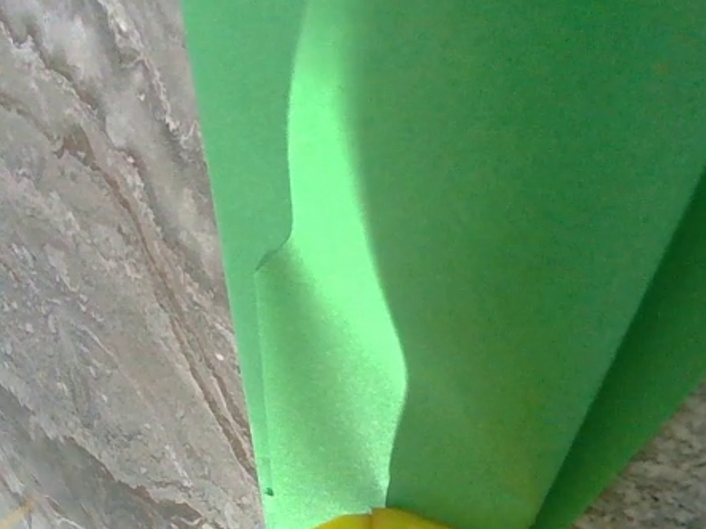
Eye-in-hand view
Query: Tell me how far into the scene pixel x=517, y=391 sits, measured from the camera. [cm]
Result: Maybe 7 cm.
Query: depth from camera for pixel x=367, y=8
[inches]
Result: Around 3 in.
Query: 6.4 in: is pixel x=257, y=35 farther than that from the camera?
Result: No
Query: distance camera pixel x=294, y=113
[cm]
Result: Maybe 8 cm.
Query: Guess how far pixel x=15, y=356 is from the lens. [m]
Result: Maybe 0.18 m.
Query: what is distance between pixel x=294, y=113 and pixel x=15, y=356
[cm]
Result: About 14 cm, straight-line.
